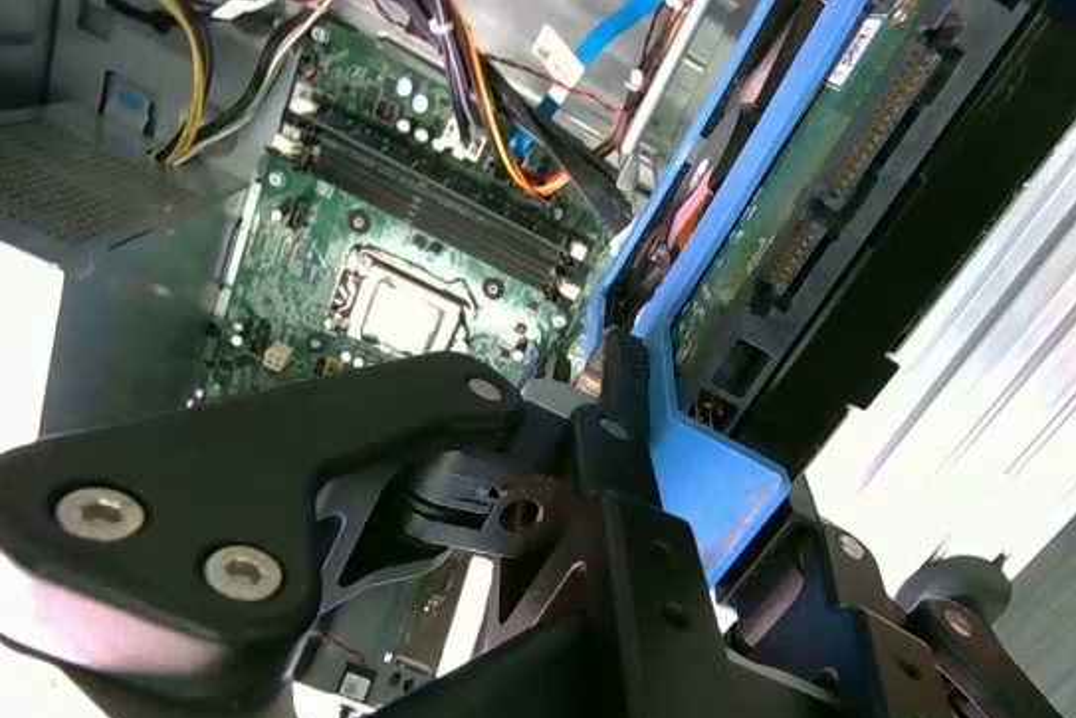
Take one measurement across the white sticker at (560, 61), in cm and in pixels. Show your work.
True span ≈ 2.6 cm
Endpoints: (539, 35), (576, 81)
Span in the image = √((576 − 539)² + (81 − 35)²) = 59 px
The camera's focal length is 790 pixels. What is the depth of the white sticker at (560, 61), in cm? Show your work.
Distance = focal length × true span / span in the image = 790 × 2.6 / 59 = 34.8 cm
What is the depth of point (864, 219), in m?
0.12
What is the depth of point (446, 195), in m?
0.39
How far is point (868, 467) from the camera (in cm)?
49.3
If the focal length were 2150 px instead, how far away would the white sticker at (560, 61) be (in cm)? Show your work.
Distance = focal length × true span / span in the image = 2150 × 2.6 / 59 = 94.7 cm
